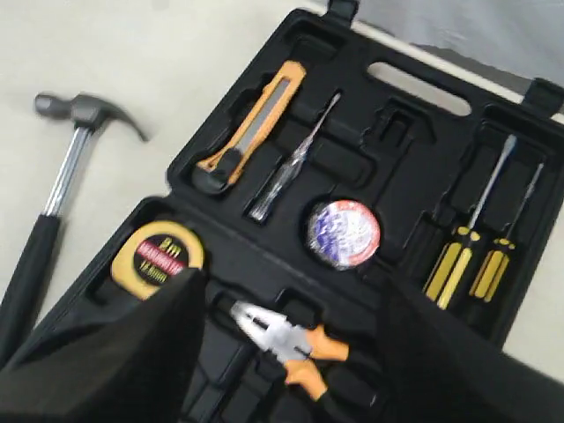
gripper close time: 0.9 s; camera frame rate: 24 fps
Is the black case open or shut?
The black case is open.

Need the closer of the spot at pixel <462, 198> and the spot at pixel <196, 316> to the camera. Tell me briefly.
Pretty sure it's the spot at pixel <196, 316>.

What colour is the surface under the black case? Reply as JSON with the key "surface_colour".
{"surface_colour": "beige"}

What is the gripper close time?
0.9 s

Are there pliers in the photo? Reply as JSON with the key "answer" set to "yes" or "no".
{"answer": "yes"}

How far away does the tape roll at pixel <344, 233> sit from the point where this was shot? Tell me briefly.
Roughly 30.3 centimeters.

